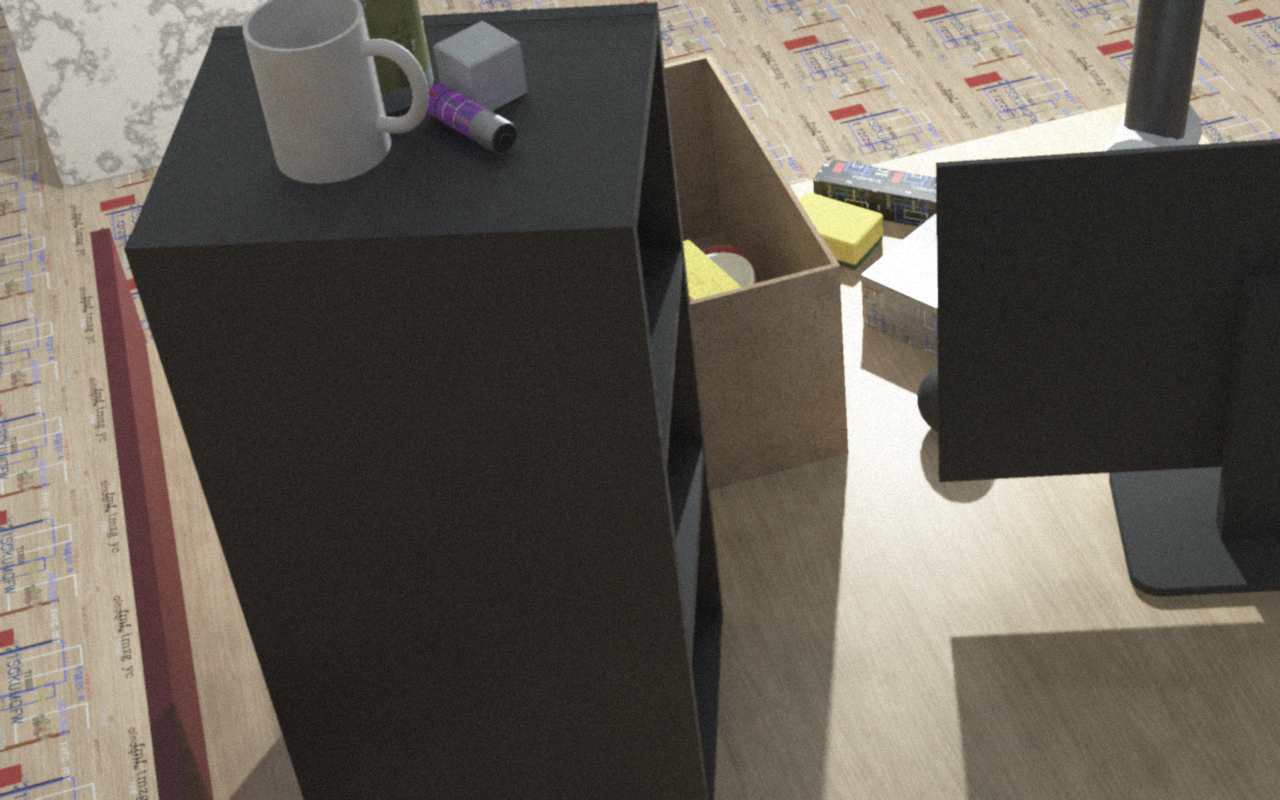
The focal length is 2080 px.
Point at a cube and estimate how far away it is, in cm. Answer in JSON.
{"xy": [482, 65], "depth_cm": 131.1}
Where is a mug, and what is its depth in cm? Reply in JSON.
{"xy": [326, 87], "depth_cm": 125.0}
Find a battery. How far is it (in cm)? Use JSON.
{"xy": [471, 119], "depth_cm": 129.7}
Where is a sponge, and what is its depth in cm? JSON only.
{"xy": [845, 228], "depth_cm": 215.7}
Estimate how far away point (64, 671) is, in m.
2.815
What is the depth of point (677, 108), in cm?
211.2
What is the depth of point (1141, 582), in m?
1.774
